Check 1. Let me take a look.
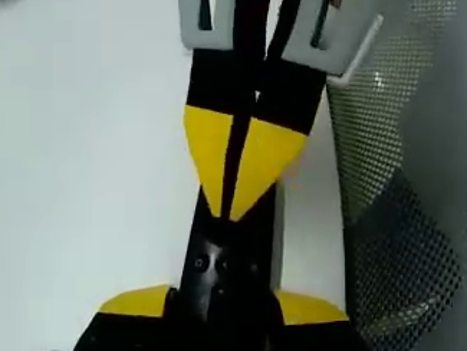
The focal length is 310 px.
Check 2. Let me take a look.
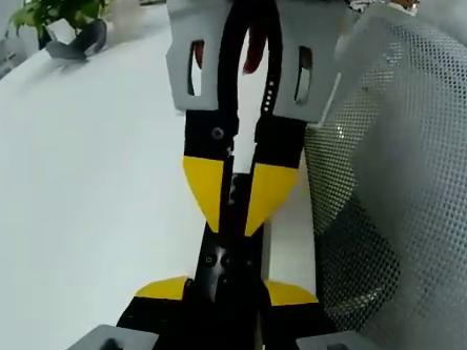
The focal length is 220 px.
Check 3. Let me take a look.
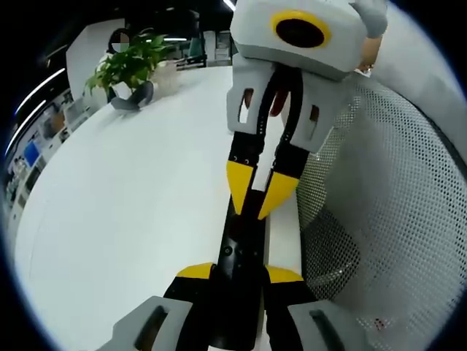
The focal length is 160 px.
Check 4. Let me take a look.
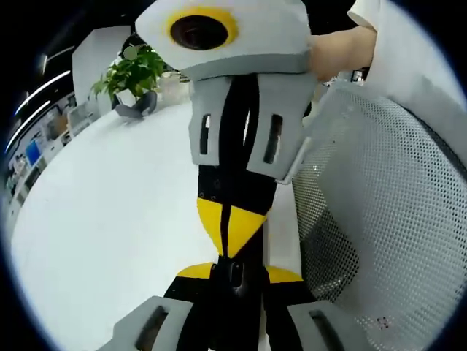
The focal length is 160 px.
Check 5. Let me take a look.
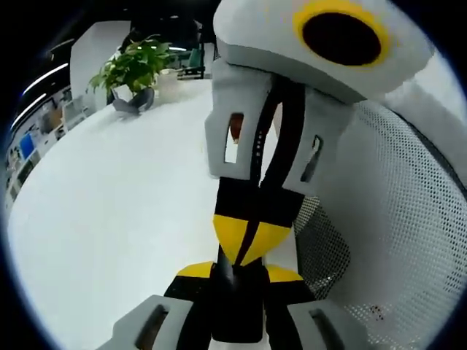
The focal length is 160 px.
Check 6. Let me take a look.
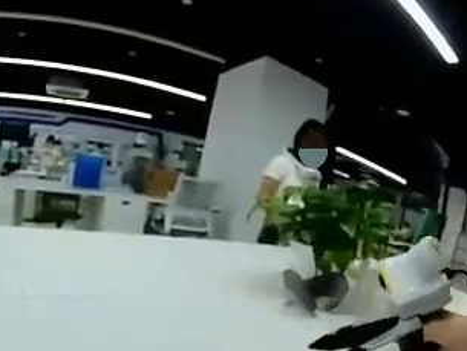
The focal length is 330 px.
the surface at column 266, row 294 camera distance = 73.7 cm
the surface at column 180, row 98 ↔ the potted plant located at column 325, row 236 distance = 458.5 cm
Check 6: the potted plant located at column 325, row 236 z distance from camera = 76.7 cm
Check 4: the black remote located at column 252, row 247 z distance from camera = 12.2 cm
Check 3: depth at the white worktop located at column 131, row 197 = 17.0 cm
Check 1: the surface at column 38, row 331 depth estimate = 11.3 cm
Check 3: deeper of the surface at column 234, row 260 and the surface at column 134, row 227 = the surface at column 134, row 227
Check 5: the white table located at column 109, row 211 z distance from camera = 14.7 cm
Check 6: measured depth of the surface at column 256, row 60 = 340.9 cm
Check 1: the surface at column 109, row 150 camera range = 17.6 cm
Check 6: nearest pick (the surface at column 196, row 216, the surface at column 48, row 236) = the surface at column 48, row 236
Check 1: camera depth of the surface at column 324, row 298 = 13.0 cm
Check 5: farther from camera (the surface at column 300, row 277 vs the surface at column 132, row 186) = the surface at column 132, row 186
